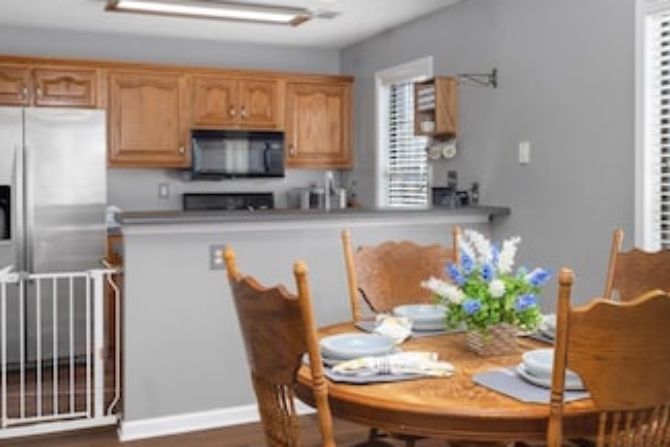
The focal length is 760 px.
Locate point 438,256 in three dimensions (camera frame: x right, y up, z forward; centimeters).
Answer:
(42, -13, 308)

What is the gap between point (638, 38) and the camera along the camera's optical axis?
3446 millimetres

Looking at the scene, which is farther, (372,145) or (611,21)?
(372,145)

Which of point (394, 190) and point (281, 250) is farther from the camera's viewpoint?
point (394, 190)

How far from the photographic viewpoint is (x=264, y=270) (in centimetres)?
402

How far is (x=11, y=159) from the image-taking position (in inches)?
208

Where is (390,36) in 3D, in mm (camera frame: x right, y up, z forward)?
(443, 1477, 5921)

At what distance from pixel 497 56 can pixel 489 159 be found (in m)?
0.62

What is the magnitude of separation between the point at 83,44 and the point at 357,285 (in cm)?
411

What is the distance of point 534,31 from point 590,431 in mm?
2891

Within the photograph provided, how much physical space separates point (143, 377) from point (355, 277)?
1.47 metres

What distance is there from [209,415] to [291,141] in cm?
306

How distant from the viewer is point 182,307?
387cm

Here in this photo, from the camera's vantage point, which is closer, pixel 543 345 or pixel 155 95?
pixel 543 345

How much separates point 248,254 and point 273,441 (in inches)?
77.0

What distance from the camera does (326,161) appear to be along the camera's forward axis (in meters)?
6.58

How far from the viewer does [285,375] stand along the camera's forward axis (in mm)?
1890

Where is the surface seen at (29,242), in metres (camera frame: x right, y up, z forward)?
(-2.07, -0.12, 5.29)

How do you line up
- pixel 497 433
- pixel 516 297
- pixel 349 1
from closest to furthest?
pixel 497 433 → pixel 516 297 → pixel 349 1

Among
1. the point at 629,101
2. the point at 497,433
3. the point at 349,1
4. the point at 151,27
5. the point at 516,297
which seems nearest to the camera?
the point at 497,433

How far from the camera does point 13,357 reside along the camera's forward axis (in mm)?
5373

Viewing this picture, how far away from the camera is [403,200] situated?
590 centimetres

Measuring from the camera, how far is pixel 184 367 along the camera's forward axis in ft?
12.8
